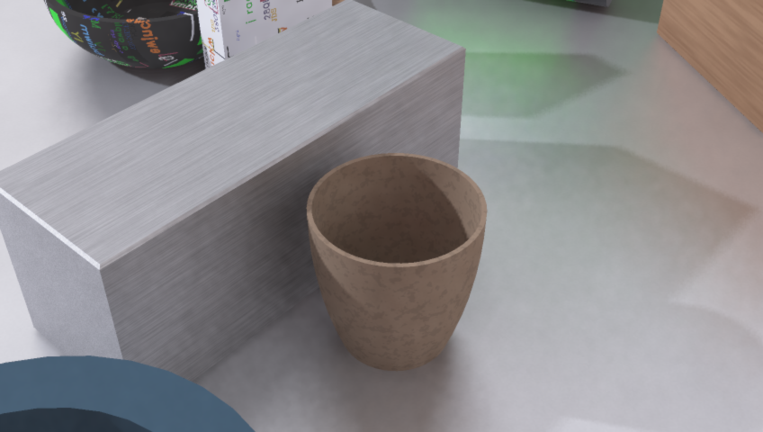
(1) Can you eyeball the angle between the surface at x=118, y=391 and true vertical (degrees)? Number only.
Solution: 90
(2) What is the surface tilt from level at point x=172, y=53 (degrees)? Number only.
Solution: 58
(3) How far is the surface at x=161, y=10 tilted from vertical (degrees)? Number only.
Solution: 90
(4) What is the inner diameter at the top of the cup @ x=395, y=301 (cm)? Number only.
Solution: 4.5
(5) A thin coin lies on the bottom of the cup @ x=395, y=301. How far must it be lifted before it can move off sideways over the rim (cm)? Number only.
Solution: 4.0
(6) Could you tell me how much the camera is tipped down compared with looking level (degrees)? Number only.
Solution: 40
